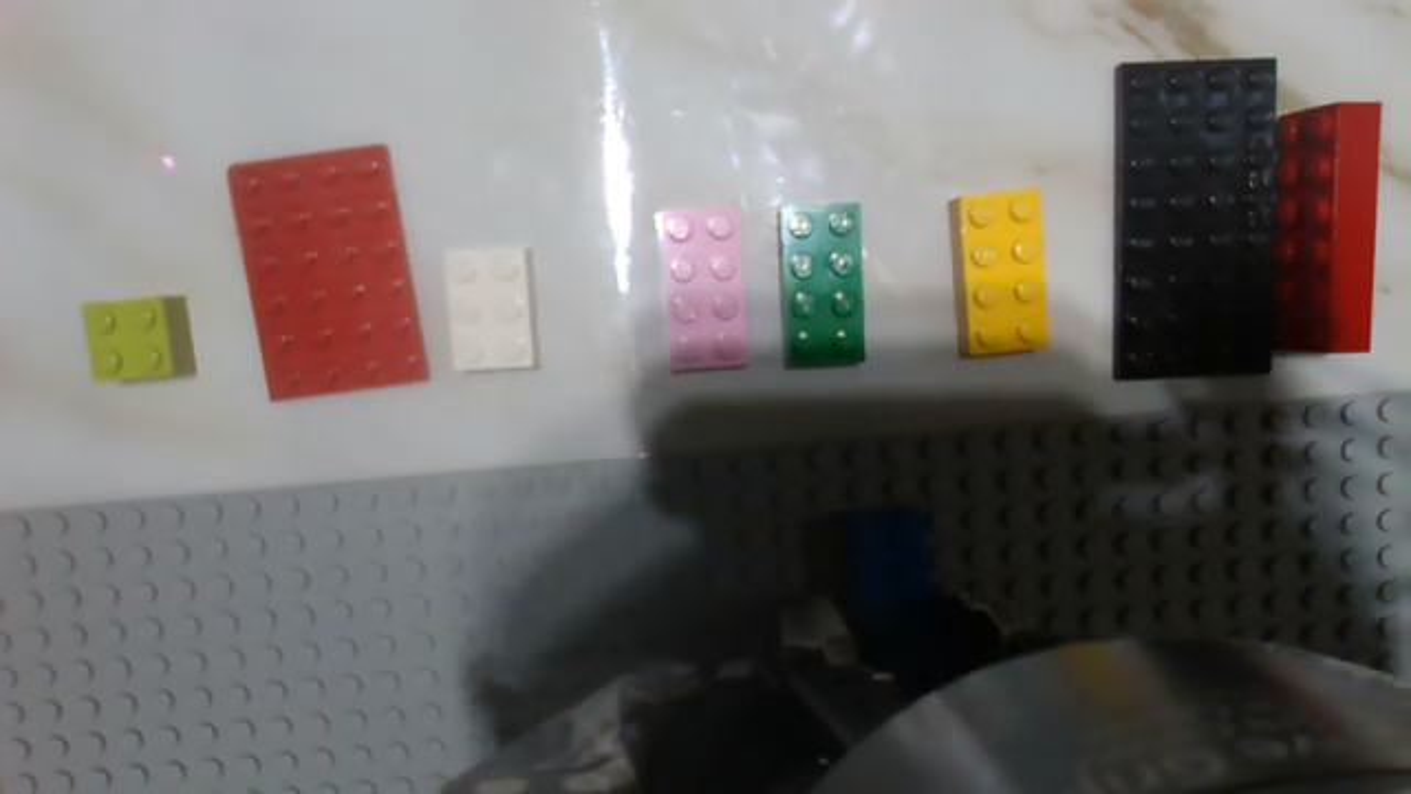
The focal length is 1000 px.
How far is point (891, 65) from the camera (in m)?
0.20
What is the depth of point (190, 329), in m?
0.20
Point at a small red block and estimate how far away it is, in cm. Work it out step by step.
Position in the image: (316, 199)
Edges: (306, 154), (348, 388)
Apparent size = sqrt((348 - 306)^2 + (388 - 154)^2) = 238 px
True size ≈ 4.7 cm
Depth = focal length * true size / apparent size = 1000 * 4.7 / 238 = 19.7 cm
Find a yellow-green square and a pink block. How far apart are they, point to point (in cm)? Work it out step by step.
Yellow-green square: pixel (139, 329), depth ≈ 19.3 cm
Pink block: pixel (697, 232), depth ≈ 19.7 cm
Offset across the image ≈ 10.9 cm
Depth offset = 19.7 - 19.3 = 0.4 cm
Total distance = sqrt(offset across the image^2 + depth offset^2) = sqrt(10.9^2 + 0.4^2) = 10.9 cm
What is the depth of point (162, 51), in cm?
19.7
